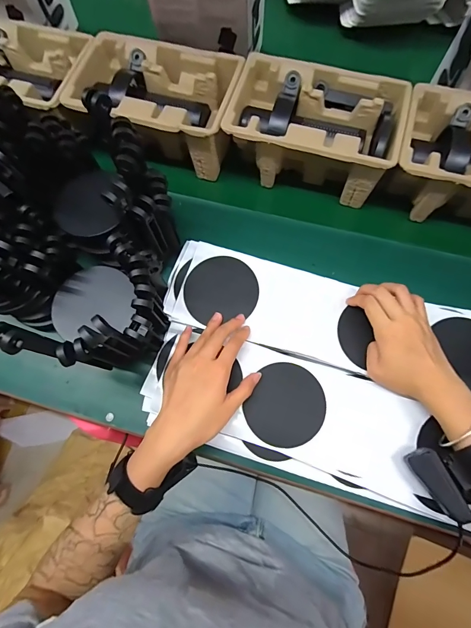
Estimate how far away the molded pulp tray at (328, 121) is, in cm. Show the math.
Edges: (225, 113), (400, 149)
True size ≈ 25.9 cm
Size in pixels = √((400 - 225)² + (149 - 113)²) = 179 px
Focal length ≈ 340 px
Distance = focal length × true size / size in pixels = 340 × 25.9 / 179 = 49.2 cm
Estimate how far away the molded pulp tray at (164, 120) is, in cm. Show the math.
Edges: (61, 104), (227, 135)
True size ≈ 25.4 cm
Size in pixels = √((227 - 61)² + (135 - 104)²) = 169 px
Distance = focal length × true size / size in pixels = 340 × 25.4 / 169 = 51.1 cm
